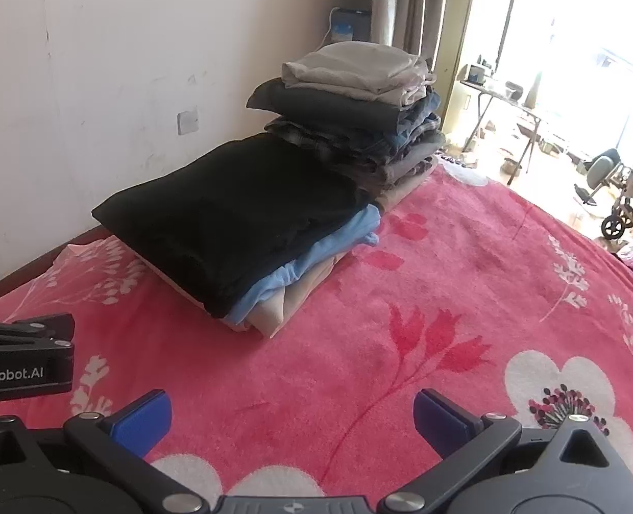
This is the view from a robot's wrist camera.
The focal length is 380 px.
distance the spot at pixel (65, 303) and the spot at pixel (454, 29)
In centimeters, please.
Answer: Approx. 200.2 cm
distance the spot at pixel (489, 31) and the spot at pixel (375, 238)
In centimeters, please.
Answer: Approx. 217.2 cm
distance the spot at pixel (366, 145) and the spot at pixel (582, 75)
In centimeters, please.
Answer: Approx. 254.5 cm
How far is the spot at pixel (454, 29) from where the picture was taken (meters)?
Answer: Approx. 1.602 m
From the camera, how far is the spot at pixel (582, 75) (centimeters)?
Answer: Approx. 194.2 cm
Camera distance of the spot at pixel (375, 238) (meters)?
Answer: Approx. 0.499 m
